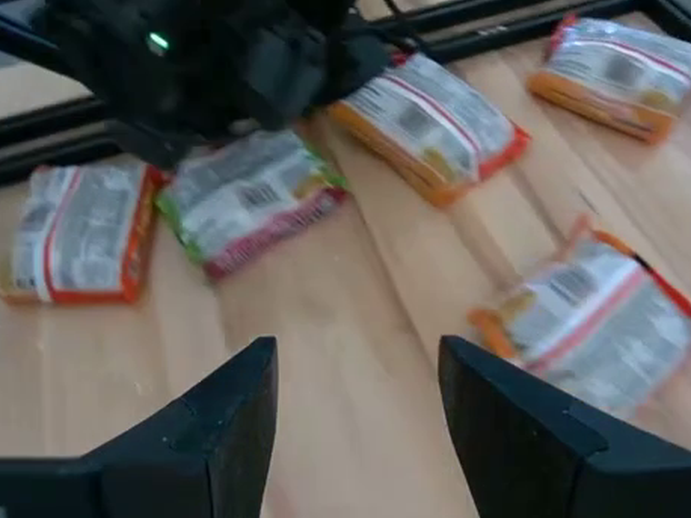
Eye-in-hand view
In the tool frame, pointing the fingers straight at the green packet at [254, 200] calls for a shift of 6.2 centimeters left and 2.9 centimeters down.
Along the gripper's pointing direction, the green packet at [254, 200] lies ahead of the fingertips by 28.6 centimeters.
